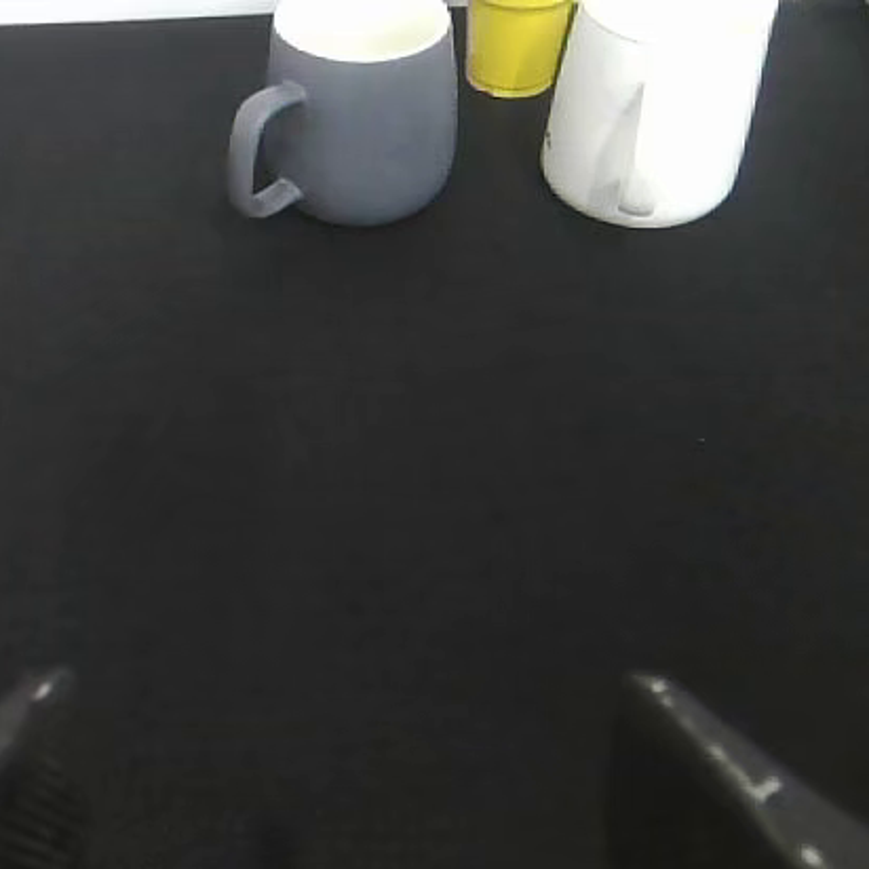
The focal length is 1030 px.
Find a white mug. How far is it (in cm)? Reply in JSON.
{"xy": [661, 74], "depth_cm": 42.9}
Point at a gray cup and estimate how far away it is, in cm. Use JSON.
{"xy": [355, 110], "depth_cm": 44.1}
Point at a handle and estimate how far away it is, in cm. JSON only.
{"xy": [266, 104], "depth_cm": 43.5}
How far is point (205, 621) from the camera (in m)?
0.339
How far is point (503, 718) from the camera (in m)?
0.313
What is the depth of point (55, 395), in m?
0.413
